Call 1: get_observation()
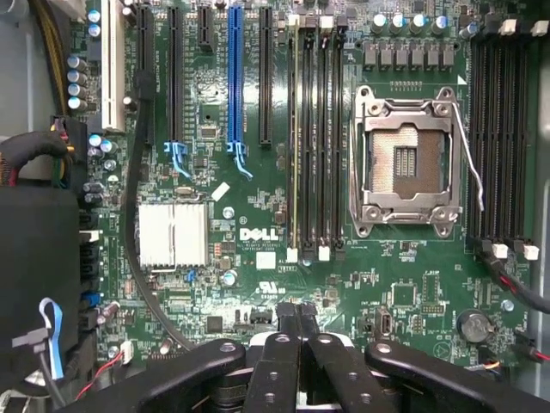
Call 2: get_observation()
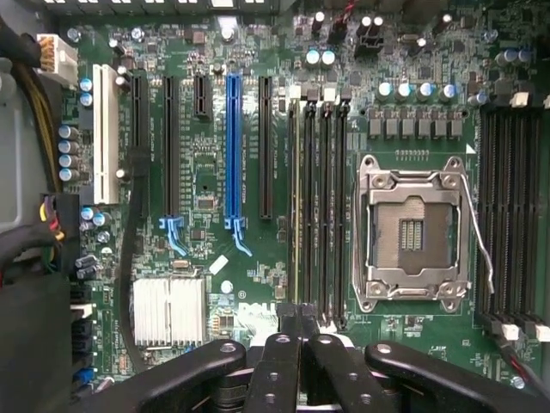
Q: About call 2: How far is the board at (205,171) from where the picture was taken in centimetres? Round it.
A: Looks like 22 centimeters.
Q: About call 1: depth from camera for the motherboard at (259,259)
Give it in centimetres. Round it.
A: It's roughly 24 centimeters from the lens.
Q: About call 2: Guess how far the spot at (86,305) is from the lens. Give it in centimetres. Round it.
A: Maybe 23 centimeters.
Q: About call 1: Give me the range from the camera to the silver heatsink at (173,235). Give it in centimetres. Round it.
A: Roughly 23 centimeters from the viewpoint.
